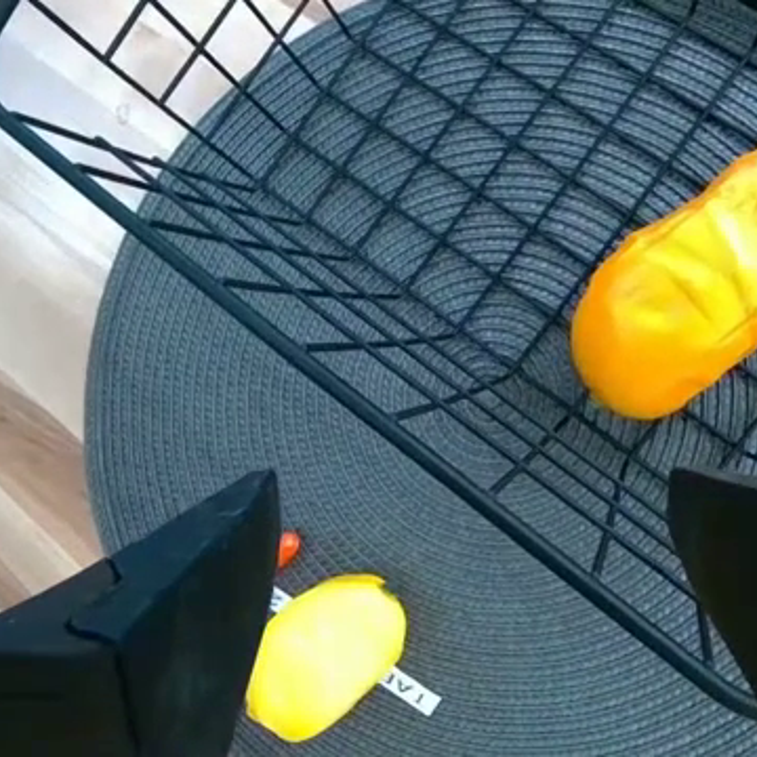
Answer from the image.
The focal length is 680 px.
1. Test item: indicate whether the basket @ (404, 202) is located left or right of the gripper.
Left, no doubt.
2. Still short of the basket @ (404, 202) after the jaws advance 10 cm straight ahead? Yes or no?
yes
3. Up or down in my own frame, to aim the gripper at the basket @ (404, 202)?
It's up in the gripper's frame.
